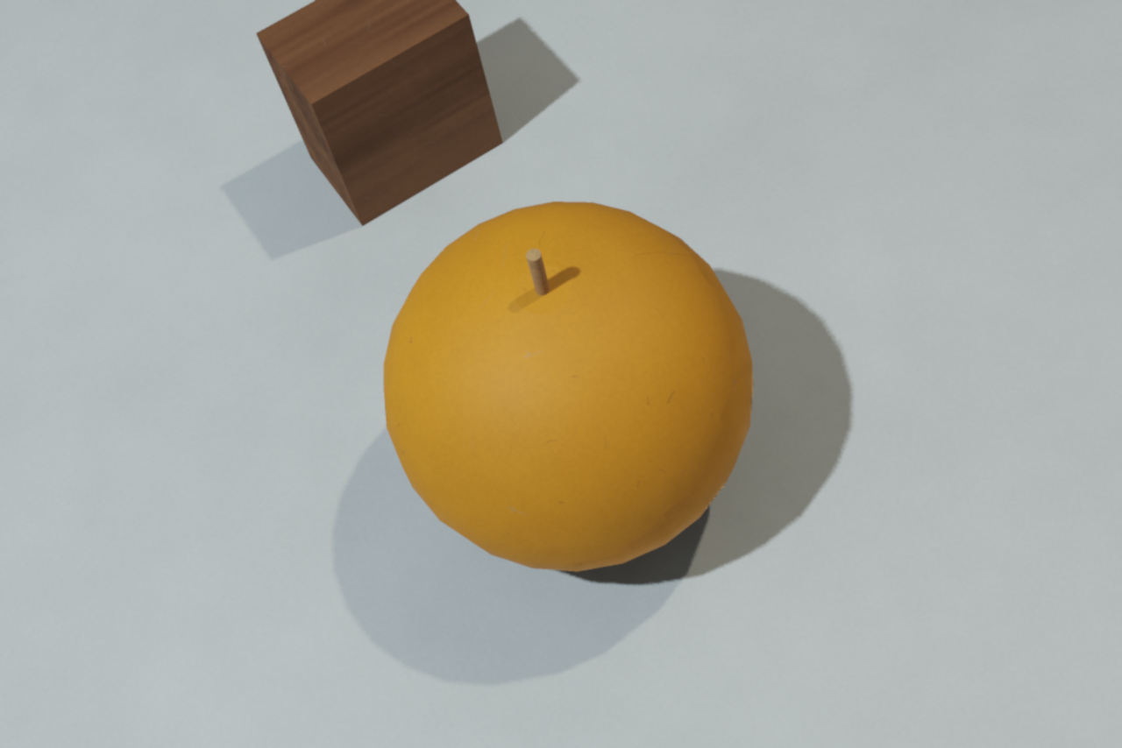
The block located at (383, 95) is how far from the camera? [mm] Around 320 millimeters.
The spot at (442, 468) and the spot at (108, 64): how much farther off is the second one? [mm] Around 132 millimeters.
need distance the block located at (383, 95) to the spot at (699, 293)
[mm] Around 100 millimeters.
What's the z-distance of the spot at (636, 469) from the camera? [mm] Around 248 millimeters.
